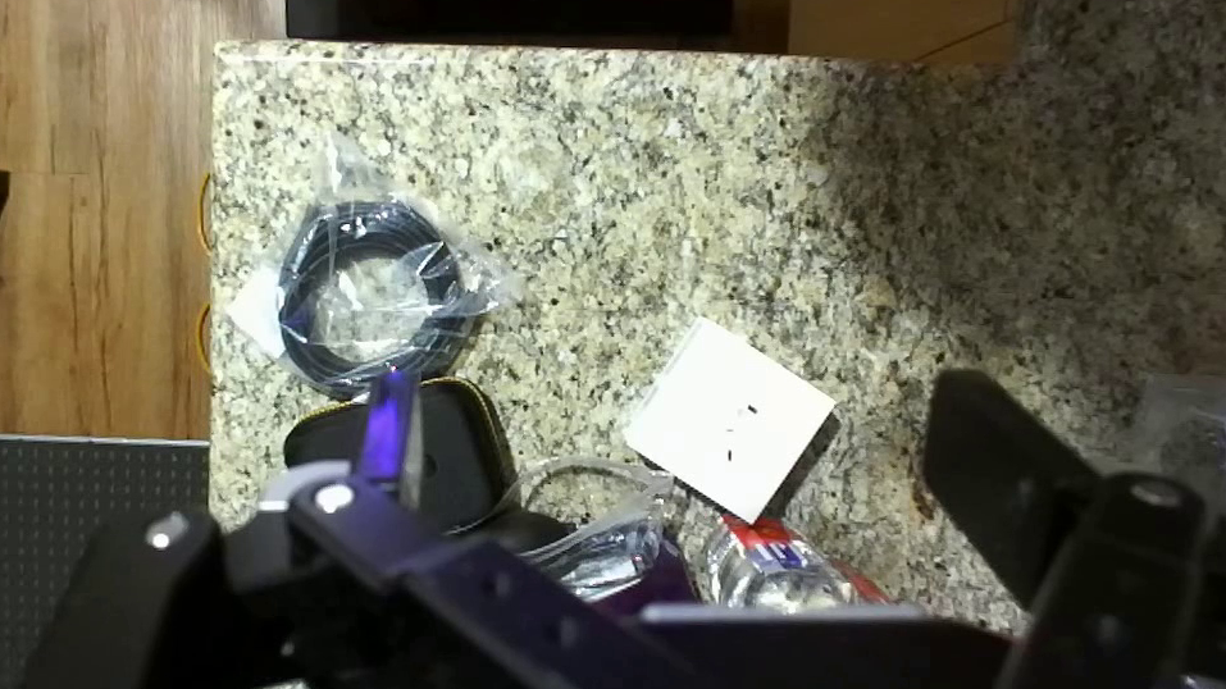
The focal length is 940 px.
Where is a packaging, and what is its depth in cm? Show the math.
Position in the image: (365, 297)
Edges: (301, 375), (432, 208)
Apparent size = √((432 - 301)² + (375 - 208)²) = 212 px
True size ≈ 14.5 cm
Depth = focal length × true size / apparent size = 940 × 14.5 / 212 = 64.3 cm
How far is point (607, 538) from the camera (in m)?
0.62
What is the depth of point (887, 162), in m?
0.64
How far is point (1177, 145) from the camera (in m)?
0.63
